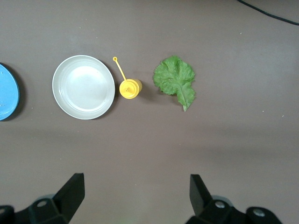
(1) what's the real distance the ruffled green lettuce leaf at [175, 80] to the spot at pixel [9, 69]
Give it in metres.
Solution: About 0.536 metres.
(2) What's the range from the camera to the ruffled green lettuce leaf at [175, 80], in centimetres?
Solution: About 55.0 centimetres.
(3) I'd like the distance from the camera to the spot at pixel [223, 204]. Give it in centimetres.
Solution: About 10.3 centimetres.
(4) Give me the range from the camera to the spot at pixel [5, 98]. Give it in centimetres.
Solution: About 58.3 centimetres.
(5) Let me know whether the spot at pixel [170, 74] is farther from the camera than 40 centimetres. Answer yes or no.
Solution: Yes.
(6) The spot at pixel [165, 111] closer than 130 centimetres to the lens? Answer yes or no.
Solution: Yes.
